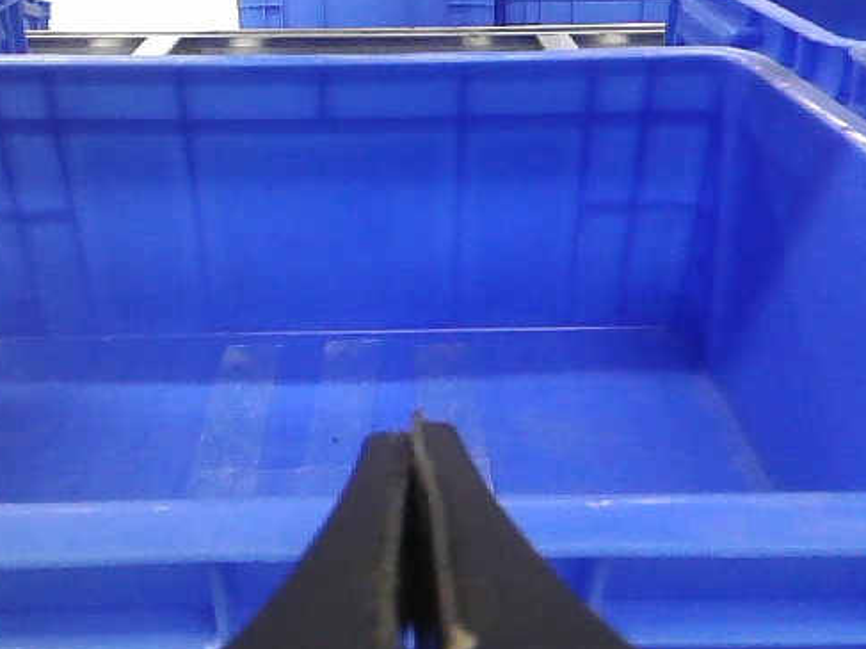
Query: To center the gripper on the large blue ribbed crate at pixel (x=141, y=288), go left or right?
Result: Horizontally, the large blue ribbed crate at pixel (x=141, y=288) is offset from the gripper to the left.
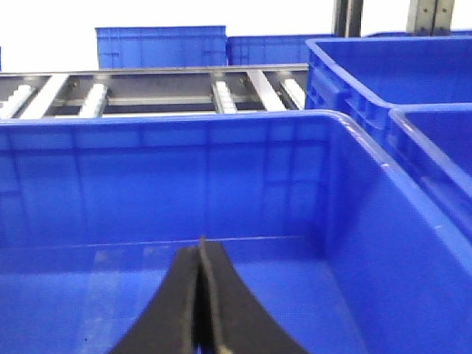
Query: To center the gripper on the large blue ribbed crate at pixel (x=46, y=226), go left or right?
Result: Horizontally, the large blue ribbed crate at pixel (x=46, y=226) is offset from the gripper to the left.
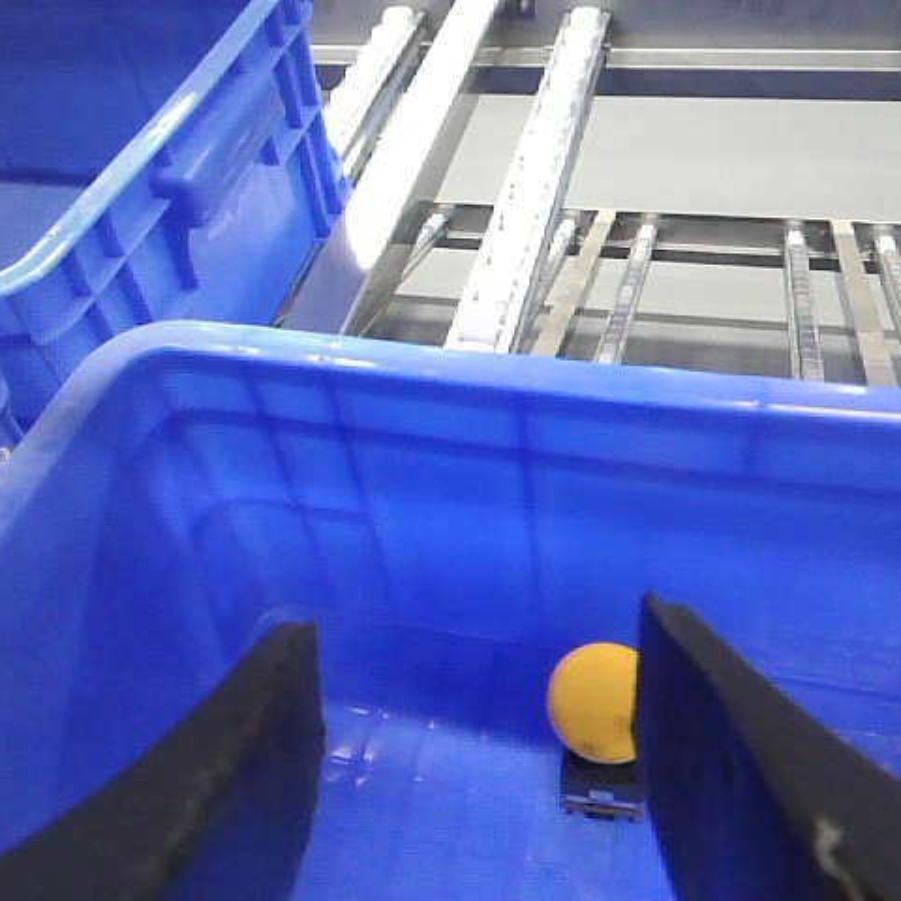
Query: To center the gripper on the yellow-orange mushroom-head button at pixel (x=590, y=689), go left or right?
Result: Horizontally, the yellow-orange mushroom-head button at pixel (x=590, y=689) is offset from the gripper to the right.
